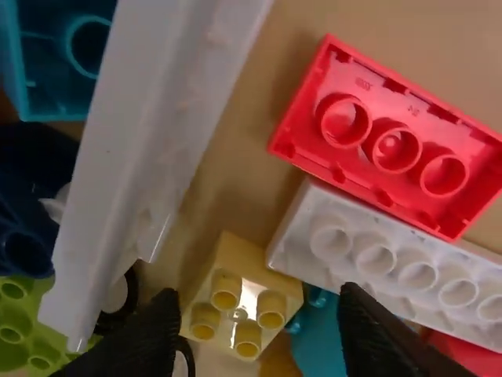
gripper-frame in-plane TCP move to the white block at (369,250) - 0.034 m to the right; 0.014 m up
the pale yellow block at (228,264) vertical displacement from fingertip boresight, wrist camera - 0.009 m up
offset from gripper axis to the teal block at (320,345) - 0.021 m to the right; 0.022 m down
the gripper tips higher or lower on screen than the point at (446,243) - lower
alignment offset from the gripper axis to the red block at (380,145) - 0.034 m to the right; 0.046 m up
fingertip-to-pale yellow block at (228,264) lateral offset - 0.010 m to the left
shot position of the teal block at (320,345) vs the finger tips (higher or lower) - lower
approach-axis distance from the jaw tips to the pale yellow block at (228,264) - 0.007 m
